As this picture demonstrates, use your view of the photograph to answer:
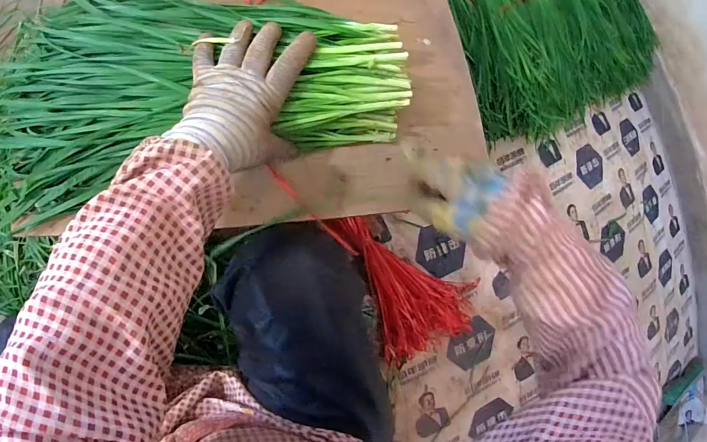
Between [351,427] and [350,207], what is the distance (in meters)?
0.239

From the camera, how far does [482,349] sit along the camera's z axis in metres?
0.859

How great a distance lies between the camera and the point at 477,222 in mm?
332

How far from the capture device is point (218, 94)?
1.029ft

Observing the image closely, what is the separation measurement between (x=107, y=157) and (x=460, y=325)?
0.747 m

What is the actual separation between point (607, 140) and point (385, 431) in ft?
3.633

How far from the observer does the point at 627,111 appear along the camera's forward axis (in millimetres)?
1085

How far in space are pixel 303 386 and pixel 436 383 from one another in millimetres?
564

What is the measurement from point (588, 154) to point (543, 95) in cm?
32.8

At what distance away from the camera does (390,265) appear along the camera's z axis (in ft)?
2.620

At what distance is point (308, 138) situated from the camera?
401 mm

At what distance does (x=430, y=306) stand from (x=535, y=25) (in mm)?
757

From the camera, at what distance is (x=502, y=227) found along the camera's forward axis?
32.3cm

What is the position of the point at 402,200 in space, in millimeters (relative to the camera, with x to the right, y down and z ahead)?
(51, -21, 406)

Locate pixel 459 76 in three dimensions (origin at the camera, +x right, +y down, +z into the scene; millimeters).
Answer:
(144, -180, 471)

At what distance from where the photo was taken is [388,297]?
2.598 feet

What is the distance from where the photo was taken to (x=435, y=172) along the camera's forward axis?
0.366m

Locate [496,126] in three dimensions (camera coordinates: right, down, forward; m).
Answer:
(0.343, -0.206, 0.859)
